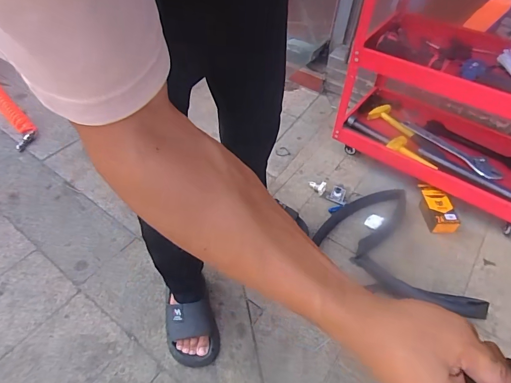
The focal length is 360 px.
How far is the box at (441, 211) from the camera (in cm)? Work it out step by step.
Opposite edges: (426, 184), (448, 233)
Real span across the line of sight ≈ 16.6 cm
Span in the image = √((448 − 426)² + (233 − 184)²) = 54 px
Depth = focal length × real span ÷ span in the image = 360 × 16.6 ÷ 54 = 110.7 cm
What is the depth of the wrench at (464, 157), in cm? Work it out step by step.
Opposite edges: (411, 122), (500, 179)
Real span across the line of sight ≈ 35.5 cm
Span in the image = √((500 − 411)² + (179 − 122)²) = 106 px
Depth = focal length × real span ÷ span in the image = 360 × 35.5 ÷ 106 = 120.6 cm
